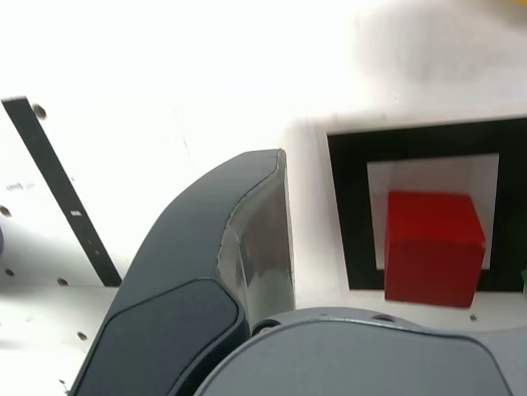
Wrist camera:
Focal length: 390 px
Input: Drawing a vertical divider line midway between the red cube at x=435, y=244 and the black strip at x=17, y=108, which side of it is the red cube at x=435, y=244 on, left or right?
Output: right
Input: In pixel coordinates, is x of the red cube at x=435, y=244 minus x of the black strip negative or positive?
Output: positive
